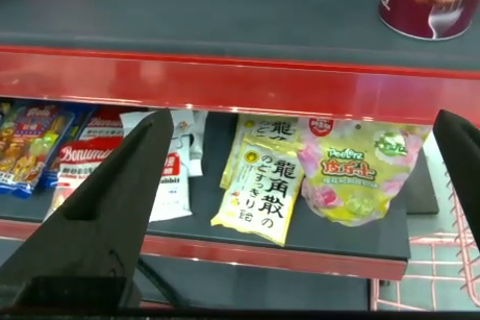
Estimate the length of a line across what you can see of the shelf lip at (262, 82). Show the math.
Actual span ≈ 3.7 cm
Edge pixels: (261, 112), (263, 62)
Apparent span = √((263 − 261)² + (112 − 62)²) = 50 px
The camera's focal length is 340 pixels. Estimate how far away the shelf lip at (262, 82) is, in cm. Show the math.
Distance = focal length × actual span / apparent span = 340 × 3.7 / 50 = 25.2 cm
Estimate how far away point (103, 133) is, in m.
0.696
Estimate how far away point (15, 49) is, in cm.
25.9
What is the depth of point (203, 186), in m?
0.650
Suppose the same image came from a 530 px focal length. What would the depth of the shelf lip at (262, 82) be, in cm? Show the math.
Distance = focal length × actual span / apparent span = 530 × 3.7 / 50 = 39.2 cm
